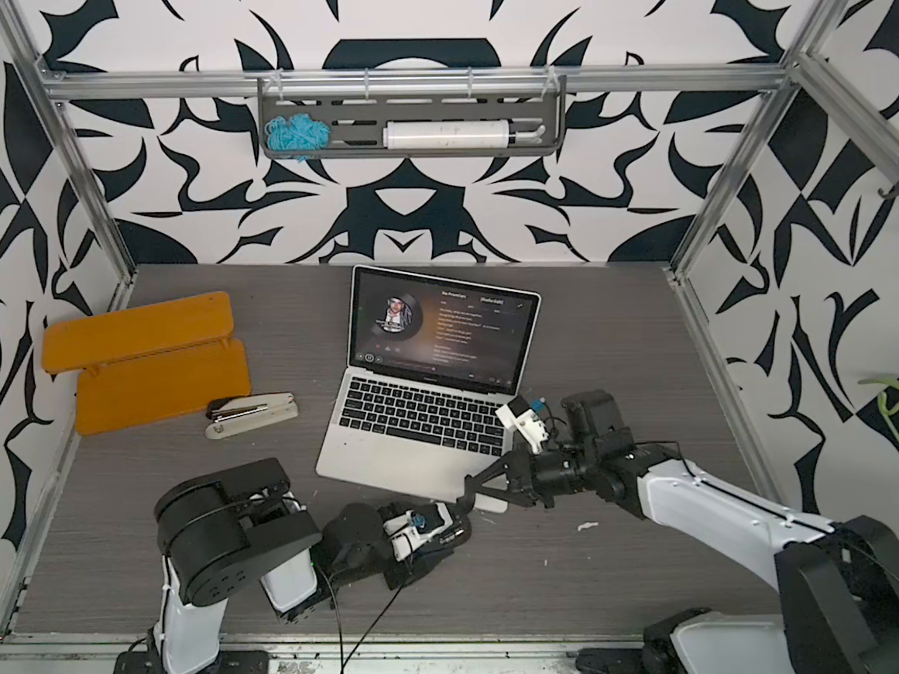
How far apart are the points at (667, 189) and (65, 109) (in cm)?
109.0
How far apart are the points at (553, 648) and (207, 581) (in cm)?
53.9
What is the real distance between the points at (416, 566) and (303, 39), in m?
0.794
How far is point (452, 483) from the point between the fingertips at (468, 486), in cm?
10.5
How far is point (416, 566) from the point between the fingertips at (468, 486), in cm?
12.9
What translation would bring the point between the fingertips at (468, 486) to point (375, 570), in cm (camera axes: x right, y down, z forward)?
-13.0, 10.0, -3.9
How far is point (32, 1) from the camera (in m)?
0.861
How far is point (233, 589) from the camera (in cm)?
48.3
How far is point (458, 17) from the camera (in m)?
0.880
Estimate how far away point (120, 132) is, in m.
1.024
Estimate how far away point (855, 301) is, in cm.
83.0
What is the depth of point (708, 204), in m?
1.126
